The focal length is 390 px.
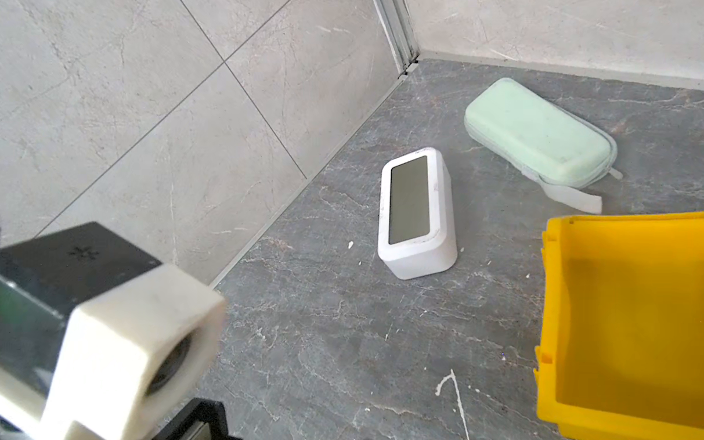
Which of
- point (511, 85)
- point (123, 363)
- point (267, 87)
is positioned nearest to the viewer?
point (123, 363)

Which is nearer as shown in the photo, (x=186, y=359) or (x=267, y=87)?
(x=186, y=359)

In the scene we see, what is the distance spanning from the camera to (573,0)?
45.9 centimetres

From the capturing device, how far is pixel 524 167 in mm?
395

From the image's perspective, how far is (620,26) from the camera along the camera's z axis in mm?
440

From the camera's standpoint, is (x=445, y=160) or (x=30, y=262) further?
(x=445, y=160)

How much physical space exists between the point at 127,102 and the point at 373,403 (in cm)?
45.3

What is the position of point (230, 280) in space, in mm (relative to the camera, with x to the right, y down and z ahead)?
(-172, 82, 566)

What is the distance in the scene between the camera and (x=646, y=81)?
442mm

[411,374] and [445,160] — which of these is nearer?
[411,374]

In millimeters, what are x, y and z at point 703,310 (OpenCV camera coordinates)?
(266, 64, 277)

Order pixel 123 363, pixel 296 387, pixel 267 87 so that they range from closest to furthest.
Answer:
pixel 123 363 → pixel 296 387 → pixel 267 87

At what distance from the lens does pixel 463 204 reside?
0.447 m

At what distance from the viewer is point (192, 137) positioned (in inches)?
22.59

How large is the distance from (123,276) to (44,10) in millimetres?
505

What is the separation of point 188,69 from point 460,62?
39.4 cm

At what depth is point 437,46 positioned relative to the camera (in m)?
0.684

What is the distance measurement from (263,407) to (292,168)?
0.382m

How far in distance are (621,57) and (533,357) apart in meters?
0.366

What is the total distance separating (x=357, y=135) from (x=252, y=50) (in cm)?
18.8

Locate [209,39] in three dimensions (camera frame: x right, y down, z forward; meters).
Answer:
(-0.190, -0.226, 0.550)

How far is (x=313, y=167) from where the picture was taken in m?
0.710

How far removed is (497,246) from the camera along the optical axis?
39.5cm
